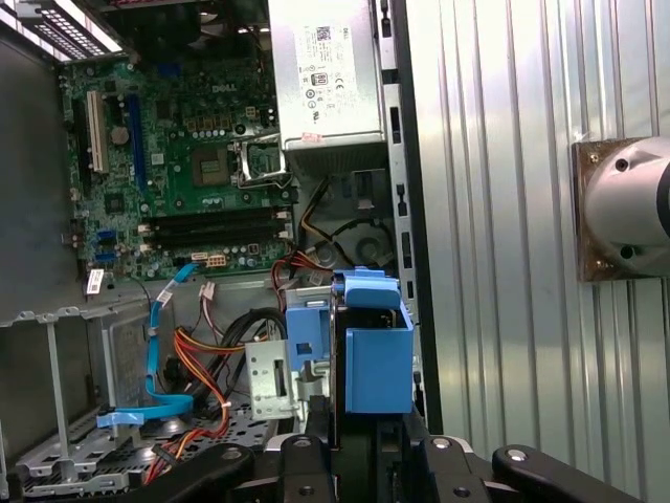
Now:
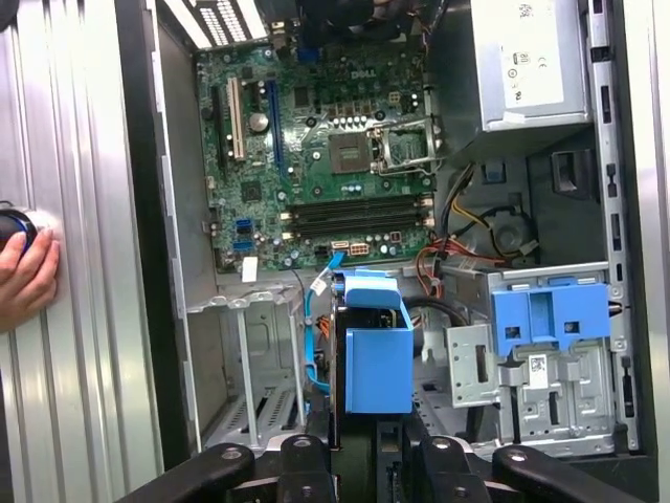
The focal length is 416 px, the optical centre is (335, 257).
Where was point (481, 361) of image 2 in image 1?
[280, 375]
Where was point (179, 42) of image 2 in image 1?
[33, 56]
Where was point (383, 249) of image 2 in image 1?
[241, 261]
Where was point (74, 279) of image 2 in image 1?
out of view
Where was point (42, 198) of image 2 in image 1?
out of view
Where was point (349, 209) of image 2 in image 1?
[210, 221]
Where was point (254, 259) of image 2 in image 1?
[101, 271]
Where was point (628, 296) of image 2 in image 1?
[418, 313]
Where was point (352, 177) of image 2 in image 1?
[213, 190]
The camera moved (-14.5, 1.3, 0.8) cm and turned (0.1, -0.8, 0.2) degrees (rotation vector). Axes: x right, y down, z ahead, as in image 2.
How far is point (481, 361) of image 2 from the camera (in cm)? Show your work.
Match in image 1: (280, 375)
Lens distortion: small
Corrected for the turn = (280, 375) rotated by (-0.1, 0.8, -0.2) degrees = (286, 376)
Disparity in x = 286 - 481 = -195 px
Pixels from centre = 286 - 335 = -49 px
Depth = (focal length * move right - pixels from centre * move ahead) / disparity = (416 * (-14.5) - (-49) * 0.8) / (-195) = (-6032 - (-39.2)) / (-195) = -5992.8 / (-195) = 30.7 cm
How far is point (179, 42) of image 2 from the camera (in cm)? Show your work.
Match in image 1: (33, 56)
Lens distortion: small
Corrected for the turn = (33, 56) rotated by (-0.1, 0.8, -0.2) degrees = (41, 60)
Disparity in x = 41 - 179 = -138 px
Pixels from centre = 41 - 335 = -294 px
Depth = (focal length * move right - pixels from centre * move ahead) / disparity = (416 * (-14.5) - (-294) * 0.8) / (-138) = (-6032 - (-235.2)) / (-138) = -5796.8 / (-138) = 42.0 cm
